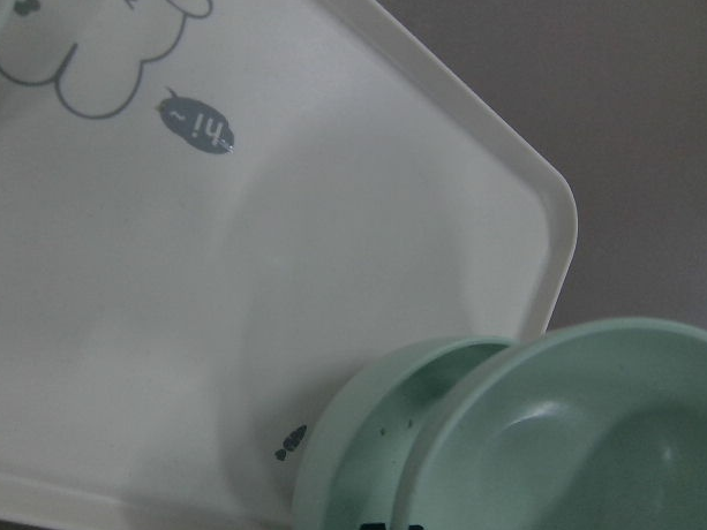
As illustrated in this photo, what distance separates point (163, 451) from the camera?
19.5 cm

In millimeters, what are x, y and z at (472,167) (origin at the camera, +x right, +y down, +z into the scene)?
(59, -48, 267)

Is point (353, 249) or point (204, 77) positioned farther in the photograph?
point (353, 249)

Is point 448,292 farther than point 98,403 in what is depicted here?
Yes

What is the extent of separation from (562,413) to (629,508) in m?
0.046

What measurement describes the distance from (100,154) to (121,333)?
61 millimetres

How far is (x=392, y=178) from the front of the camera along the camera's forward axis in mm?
242

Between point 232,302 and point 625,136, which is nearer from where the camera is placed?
point 232,302

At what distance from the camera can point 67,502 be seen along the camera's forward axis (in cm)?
17.7

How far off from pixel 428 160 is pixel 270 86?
8.3 centimetres

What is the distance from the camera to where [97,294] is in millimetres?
181

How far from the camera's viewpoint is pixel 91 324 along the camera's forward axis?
0.180 meters

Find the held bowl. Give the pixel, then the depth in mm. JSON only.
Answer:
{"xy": [585, 428], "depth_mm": 205}

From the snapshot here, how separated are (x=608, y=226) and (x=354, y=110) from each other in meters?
0.193

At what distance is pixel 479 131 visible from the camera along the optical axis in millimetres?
265

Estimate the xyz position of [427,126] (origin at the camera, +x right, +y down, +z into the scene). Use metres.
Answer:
(0.034, -0.065, 0.250)

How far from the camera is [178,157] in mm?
192

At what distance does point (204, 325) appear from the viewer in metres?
0.201
